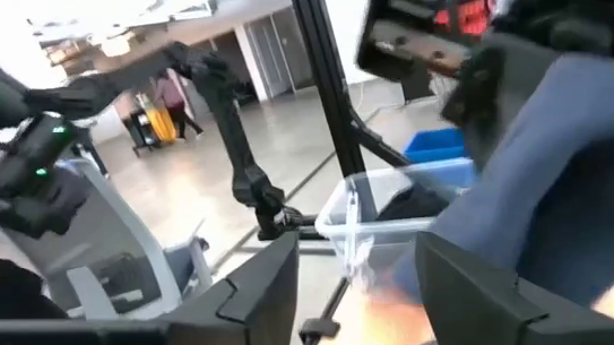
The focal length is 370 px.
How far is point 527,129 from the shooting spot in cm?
10.9

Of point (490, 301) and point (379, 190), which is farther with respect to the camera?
point (379, 190)

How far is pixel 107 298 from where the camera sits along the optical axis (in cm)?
142.4

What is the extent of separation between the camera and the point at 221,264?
302.3 centimetres

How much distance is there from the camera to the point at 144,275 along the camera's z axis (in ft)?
4.774

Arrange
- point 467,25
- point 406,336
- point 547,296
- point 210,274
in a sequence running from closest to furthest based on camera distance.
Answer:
point 547,296, point 406,336, point 210,274, point 467,25

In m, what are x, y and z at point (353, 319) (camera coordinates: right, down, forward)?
(0.072, 0.226, 0.549)

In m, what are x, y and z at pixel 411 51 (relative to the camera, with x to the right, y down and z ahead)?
(0.054, -0.063, 0.188)

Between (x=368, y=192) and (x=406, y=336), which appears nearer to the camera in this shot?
(x=406, y=336)

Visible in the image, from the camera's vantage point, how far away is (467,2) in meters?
2.594

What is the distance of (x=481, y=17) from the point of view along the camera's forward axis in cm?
256.9

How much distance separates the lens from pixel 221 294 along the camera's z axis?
0.222ft

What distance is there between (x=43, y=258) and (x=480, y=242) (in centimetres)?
173.3

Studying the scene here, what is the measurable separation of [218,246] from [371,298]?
296.0 cm

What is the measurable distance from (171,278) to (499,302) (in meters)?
1.583

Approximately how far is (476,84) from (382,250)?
37.5cm

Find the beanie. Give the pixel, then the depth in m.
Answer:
(573, 205), 0.115 m

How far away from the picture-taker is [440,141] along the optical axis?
276.2cm
